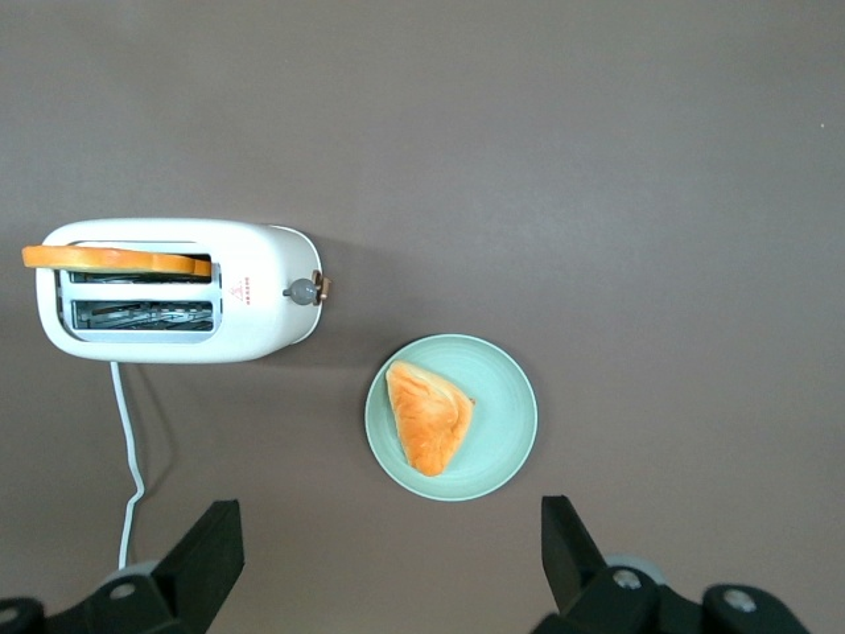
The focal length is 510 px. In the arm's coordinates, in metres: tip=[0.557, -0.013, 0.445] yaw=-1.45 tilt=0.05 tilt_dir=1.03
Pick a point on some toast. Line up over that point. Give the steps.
Toast: at (118, 260)
Where the gripper would land: (436, 325)
Offset right in the picture ≈ -0.232 m
Offset up in the picture ≈ 0.079 m
Picture right, in the arm's axes = (cos(yaw), sin(yaw)) = (cos(-1.45), sin(-1.45)) = (0.121, -0.993)
Picture up, in the arm's axes = (-sin(yaw), cos(yaw)) = (0.993, 0.121)
Move = offset right × picture right + offset up × picture up = -0.232 × (0.121, -0.993) + 0.079 × (0.993, 0.121) = (0.050, 0.240) m
Target = tip + move = (0.557, -0.013) + (0.050, 0.240) = (0.607, 0.227) m
Distance to move = √(0.050² + 0.240²) = 0.245 m
Already lined up (within 0.02 m)? 0.245 ≥ 0.02, so no
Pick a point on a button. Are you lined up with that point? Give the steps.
Button: at (304, 292)
Where the gripper would land: (436, 325)
Offset right in the picture ≈ -0.115 m
Offset up in the picture ≈ 0.048 m
Picture right, in the arm's axes = (cos(yaw), sin(yaw)) = (cos(-1.45), sin(-1.45)) = (0.121, -0.993)
Picture up, in the arm's axes = (-sin(yaw), cos(yaw)) = (0.993, 0.121)
Move = offset right × picture right + offset up × picture up = -0.115 × (0.121, -0.993) + 0.048 × (0.993, 0.121) = (0.034, 0.120) m
Target = tip + move = (0.557, -0.013) + (0.034, 0.120) = (0.591, 0.107) m
Distance to move = √(0.034² + 0.120²) = 0.125 m
Lined up (within 0.02 m)? 0.125 ≥ 0.02, so no
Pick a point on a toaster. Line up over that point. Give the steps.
Toaster: at (264, 337)
Where the gripper would land: (436, 325)
Offset right in the picture ≈ -0.148 m
Offset up in the picture ≈ 0.010 m (measured in the arm's xy plane; from this camera angle, the point appears below the landing spot)
Picture right, in the arm's axes = (cos(yaw), sin(yaw)) = (cos(-1.45), sin(-1.45)) = (0.121, -0.993)
Picture up, in the arm's axes = (-sin(yaw), cos(yaw)) = (0.993, 0.121)
Move = offset right × picture right + offset up × picture up = -0.148 × (0.121, -0.993) + 0.010 × (0.993, 0.121) = (-0.008, 0.148) m
Target = tip + move = (0.557, -0.013) + (-0.008, 0.148) = (0.549, 0.135) m
Distance to move = √((-0.008)² + 0.148²) = 0.148 m
Already lined up (within 0.02 m)? 0.148 ≥ 0.02, so no
